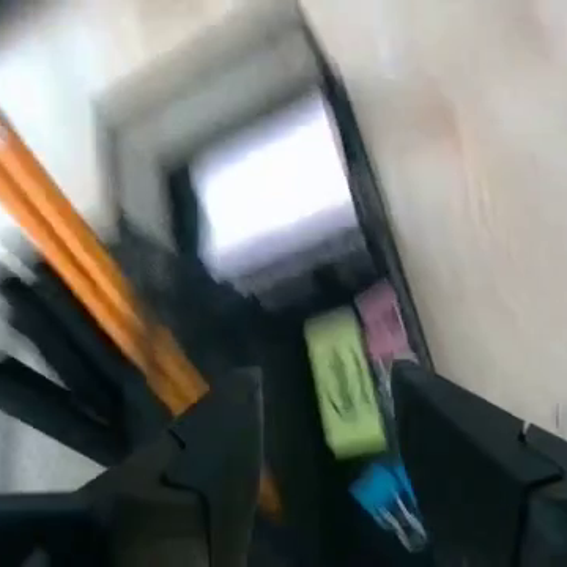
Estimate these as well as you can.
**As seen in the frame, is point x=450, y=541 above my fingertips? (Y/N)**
N.

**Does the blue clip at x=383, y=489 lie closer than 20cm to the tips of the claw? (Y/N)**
Y.

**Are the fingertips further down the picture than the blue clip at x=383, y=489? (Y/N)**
N.

